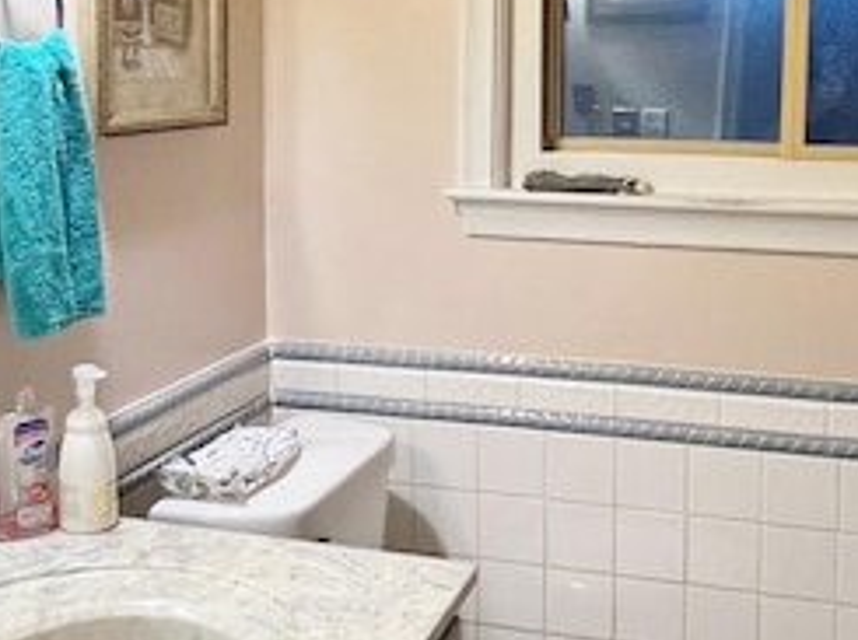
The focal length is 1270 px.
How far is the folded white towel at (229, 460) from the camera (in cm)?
177.9
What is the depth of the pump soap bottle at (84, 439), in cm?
144.8
